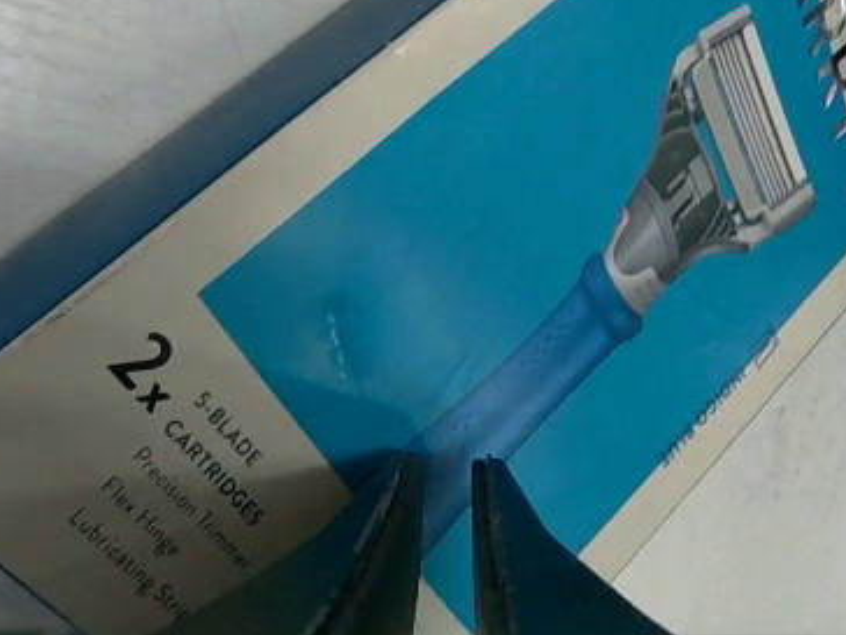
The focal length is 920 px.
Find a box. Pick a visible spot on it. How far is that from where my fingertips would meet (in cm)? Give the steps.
Where the fingertips would meet: pixel (447, 472), depth ~ 14.9 cm
Box: pixel (538, 215), depth ~ 14.8 cm
Ahead = object depth - fingertip depth = 14.8 - 14.9 = -0.1 cm
Right of the fingertips ~ 1.5 cm
Down from the fingertips ~ -4.2 cm
Total distance = sqrt(ahead**2 + right**2 + down**2) = sqrt((-0.1)**2 + 1.5**2 + (-4.2)**2) = 4.5 cm
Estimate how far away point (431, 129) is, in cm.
13.3
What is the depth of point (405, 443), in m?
0.144
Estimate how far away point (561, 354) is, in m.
0.158
